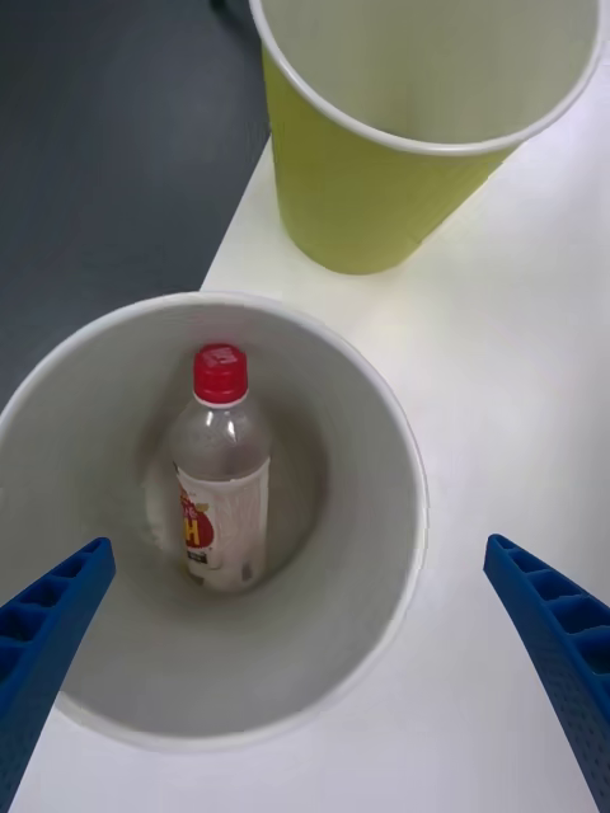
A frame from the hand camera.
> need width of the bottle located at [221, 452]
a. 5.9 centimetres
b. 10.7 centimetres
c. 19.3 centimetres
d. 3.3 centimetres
a
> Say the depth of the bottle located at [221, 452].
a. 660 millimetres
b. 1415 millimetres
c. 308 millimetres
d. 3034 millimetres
c
